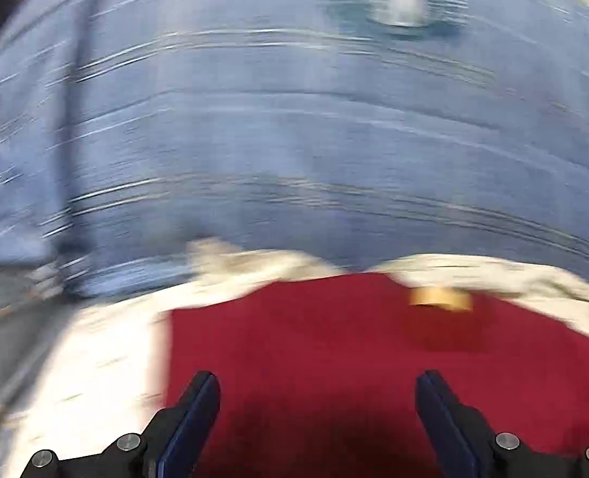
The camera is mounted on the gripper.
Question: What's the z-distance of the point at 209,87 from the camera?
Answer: 0.288 meters

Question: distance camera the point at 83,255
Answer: 0.307 meters

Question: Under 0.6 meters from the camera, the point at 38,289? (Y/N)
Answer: Y

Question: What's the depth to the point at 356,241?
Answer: 0.316 meters

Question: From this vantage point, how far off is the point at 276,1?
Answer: 0.268 meters

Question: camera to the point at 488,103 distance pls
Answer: 0.286 meters

